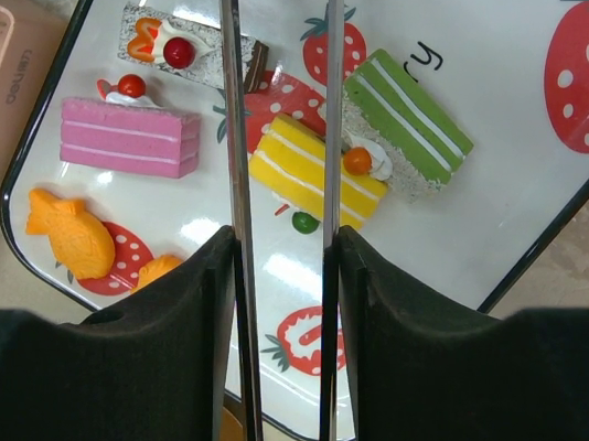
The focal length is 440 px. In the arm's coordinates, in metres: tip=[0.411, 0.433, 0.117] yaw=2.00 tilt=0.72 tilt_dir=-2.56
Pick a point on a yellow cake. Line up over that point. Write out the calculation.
Yellow cake: pixel (288, 157)
Spot straight below the gripper: (304, 195)
Error right in the picture: about -0.008 m
Error up in the picture: about 0.019 m
Picture right, in the arm's axes = (cos(yaw), sin(yaw)) = (cos(2.00), sin(2.00)) = (-0.416, 0.909)
Picture up, in the arm's axes = (-sin(yaw), cos(yaw)) = (-0.909, -0.416)
Move = error right * picture right + error up * picture up = -0.008 * (-0.416, 0.909) + 0.019 * (-0.909, -0.416) = (-0.014, -0.015) m
New position = tip + move = (0.411, 0.433) + (-0.014, -0.015) = (0.397, 0.418) m
Distance to move = sqrt((-0.014)^2 + (-0.015)^2) = 0.021 m
Lined up before the move (within 0.02 m)? 0.021 >= 0.02, so no
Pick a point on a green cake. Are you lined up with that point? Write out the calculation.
Green cake: pixel (388, 110)
Spot straight below the gripper: (304, 195)
Error right in the picture: about 0.038 m
Error up in the picture: about 0.042 m
Picture right, in the arm's axes = (cos(yaw), sin(yaw)) = (cos(2.00), sin(2.00)) = (-0.416, 0.909)
Picture up, in the arm's axes = (-sin(yaw), cos(yaw)) = (-0.909, -0.416)
Move = error right * picture right + error up * picture up = 0.038 * (-0.416, 0.909) + 0.042 * (-0.909, -0.416) = (-0.054, 0.017) m
New position = tip + move = (0.411, 0.433) + (-0.054, 0.017) = (0.357, 0.450) m
Distance to move = sqrt((-0.054)^2 + 0.017^2) = 0.057 m
Lined up (within 0.02 m)? 0.057 >= 0.02, so no
